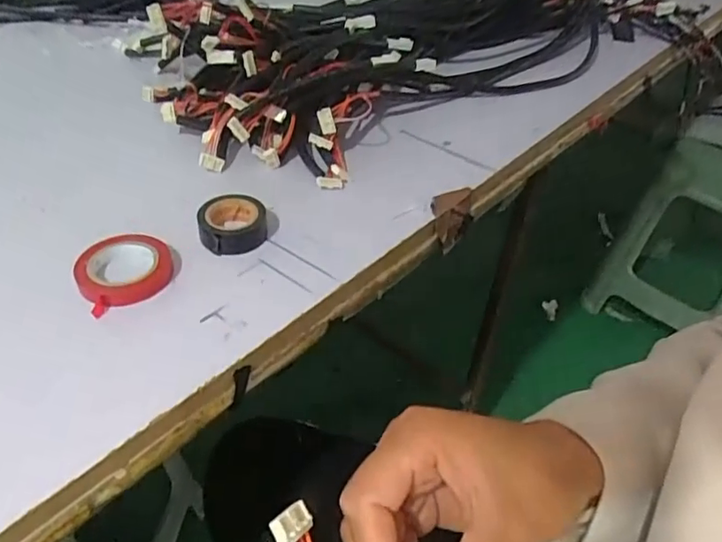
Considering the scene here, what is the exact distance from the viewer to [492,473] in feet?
0.770

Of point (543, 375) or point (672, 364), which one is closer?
point (672, 364)

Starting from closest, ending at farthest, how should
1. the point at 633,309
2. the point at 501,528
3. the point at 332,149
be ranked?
the point at 501,528
the point at 332,149
the point at 633,309

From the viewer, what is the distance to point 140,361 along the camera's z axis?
21.18 inches

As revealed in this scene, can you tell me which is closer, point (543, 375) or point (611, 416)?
point (611, 416)

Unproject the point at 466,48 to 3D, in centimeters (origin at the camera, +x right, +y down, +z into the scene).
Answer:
(11.6, -24.7, 63.8)

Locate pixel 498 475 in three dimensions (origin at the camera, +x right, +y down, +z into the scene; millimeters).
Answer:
(54, 81, 235)

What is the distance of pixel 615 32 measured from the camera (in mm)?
718

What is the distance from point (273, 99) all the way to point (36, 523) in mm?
341

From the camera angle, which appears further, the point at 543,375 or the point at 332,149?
the point at 543,375

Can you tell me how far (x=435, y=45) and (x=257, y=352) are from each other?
0.423 metres

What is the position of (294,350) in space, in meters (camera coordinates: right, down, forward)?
(-0.042, 0.049, 0.356)

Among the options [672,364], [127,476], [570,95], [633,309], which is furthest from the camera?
[633,309]

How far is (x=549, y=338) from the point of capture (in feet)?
4.968

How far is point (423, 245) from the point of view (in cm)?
43.1

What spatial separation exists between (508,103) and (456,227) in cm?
19.6

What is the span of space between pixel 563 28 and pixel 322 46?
33.4cm

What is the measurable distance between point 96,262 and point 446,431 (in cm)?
25.0

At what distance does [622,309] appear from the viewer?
4.739 ft

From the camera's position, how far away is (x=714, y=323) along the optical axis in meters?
0.390

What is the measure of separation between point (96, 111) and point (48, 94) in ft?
0.173

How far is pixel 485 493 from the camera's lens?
0.229 meters

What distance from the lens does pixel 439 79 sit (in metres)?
0.567
